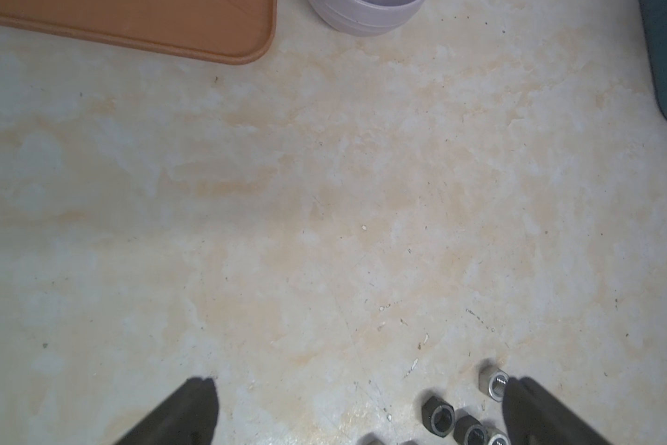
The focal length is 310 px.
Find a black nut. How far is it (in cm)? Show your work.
Pixel: (437, 412)
Endpoints: (422, 406), (453, 427)
Apparent span = √((453 - 422)² + (427 - 406)²) = 37 px
Physical span ≈ 3.0 cm
Distance = focal length × physical span / apparent span = 310 × 3.0 / 37 = 25.1 cm
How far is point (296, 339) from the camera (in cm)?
23.4
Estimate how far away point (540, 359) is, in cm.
29.9
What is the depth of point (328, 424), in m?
0.234
